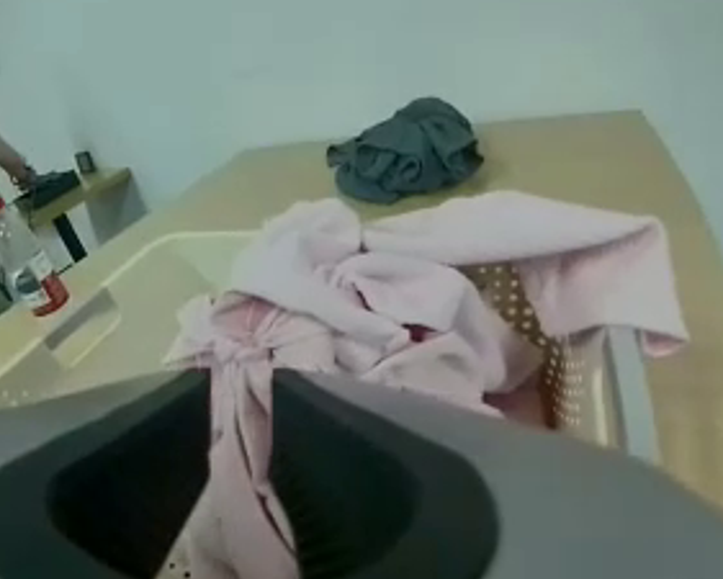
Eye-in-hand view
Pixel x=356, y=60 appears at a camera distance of 87 cm.
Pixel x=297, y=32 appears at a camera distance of 86 cm.
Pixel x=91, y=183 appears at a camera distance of 152 cm.
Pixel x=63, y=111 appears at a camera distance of 145 cm.
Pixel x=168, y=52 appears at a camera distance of 102 cm.
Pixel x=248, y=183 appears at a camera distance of 87 cm.
